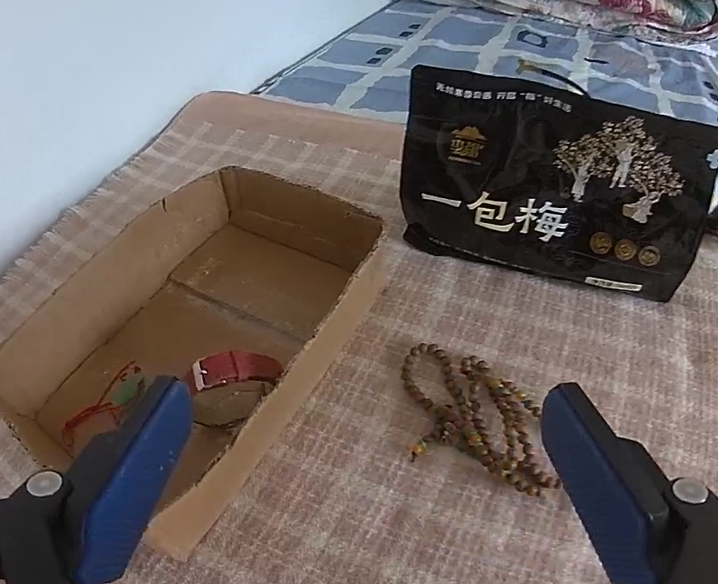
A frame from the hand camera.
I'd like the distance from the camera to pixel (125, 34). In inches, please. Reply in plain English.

It's 18.5 in away.

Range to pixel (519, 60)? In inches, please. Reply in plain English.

It's roughly 28.9 in from the lens.

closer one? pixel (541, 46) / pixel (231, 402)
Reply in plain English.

Pixel (231, 402) is in front.

